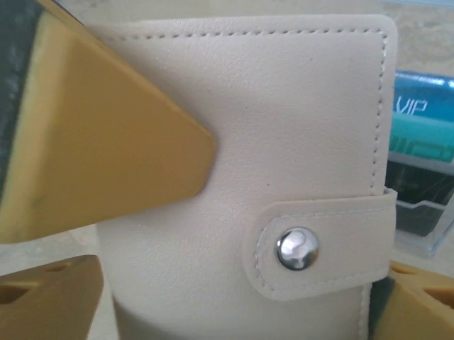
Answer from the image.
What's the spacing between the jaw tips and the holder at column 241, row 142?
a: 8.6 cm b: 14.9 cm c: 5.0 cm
c

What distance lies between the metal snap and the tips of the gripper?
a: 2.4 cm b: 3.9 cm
b

